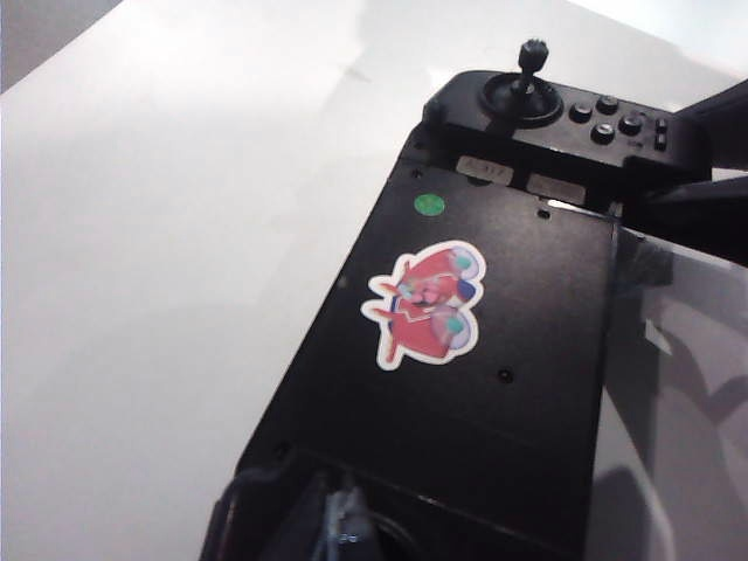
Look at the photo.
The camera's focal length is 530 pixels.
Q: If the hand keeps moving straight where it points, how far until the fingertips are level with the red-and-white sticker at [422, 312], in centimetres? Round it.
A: 6
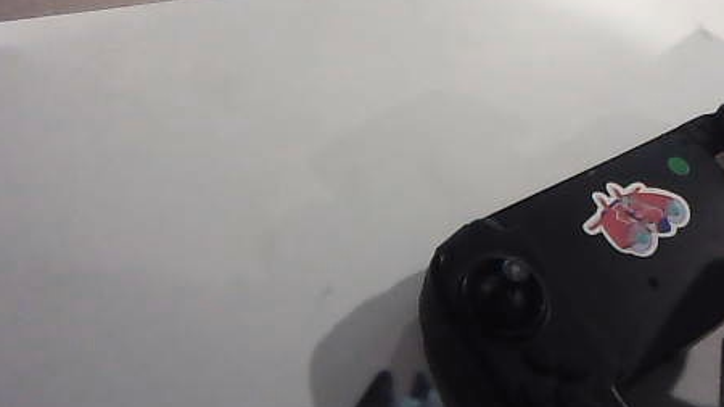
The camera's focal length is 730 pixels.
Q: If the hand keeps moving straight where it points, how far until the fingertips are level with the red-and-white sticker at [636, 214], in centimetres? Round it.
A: 20
